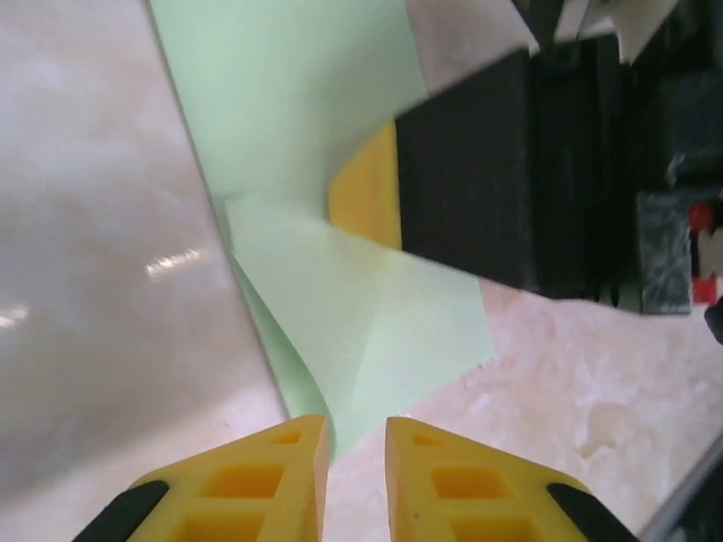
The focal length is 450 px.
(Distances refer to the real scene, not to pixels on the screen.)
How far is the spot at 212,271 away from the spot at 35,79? 6.5 cm.
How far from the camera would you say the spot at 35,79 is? 11.0 cm.
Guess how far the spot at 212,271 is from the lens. 13.2 cm.
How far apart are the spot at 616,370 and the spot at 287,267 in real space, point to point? 19.9 cm.
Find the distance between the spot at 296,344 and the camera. 14.5 cm.
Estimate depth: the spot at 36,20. 11.0 cm.
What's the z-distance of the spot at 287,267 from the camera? 14.4 cm.
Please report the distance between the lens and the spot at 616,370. 24.1 cm.
